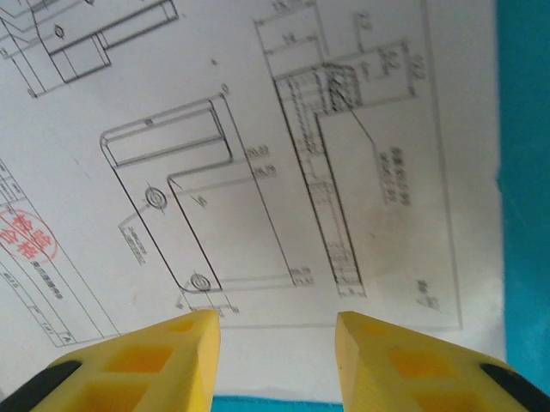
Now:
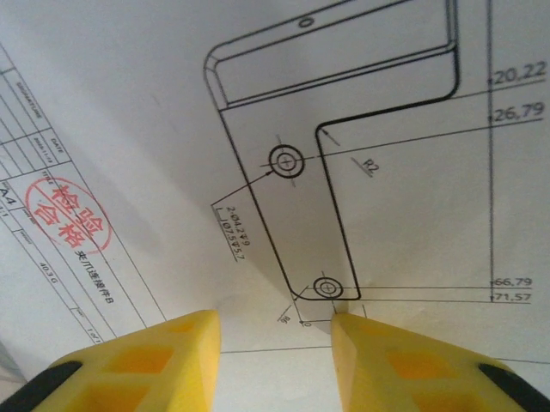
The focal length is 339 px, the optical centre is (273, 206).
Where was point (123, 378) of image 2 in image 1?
on the gripper
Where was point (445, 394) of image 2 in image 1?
on the gripper
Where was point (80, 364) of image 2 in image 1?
on the gripper
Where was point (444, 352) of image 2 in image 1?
on the gripper
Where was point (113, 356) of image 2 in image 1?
on the gripper
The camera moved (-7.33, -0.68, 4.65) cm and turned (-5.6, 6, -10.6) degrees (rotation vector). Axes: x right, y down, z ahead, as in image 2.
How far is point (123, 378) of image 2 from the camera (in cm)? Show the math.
In image 1: it moves with the camera, so can't triangulate
Depth ≈ 5.9 cm
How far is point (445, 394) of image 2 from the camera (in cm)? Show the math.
In image 1: it moves with the camera, so can't triangulate
Depth ≈ 5.8 cm
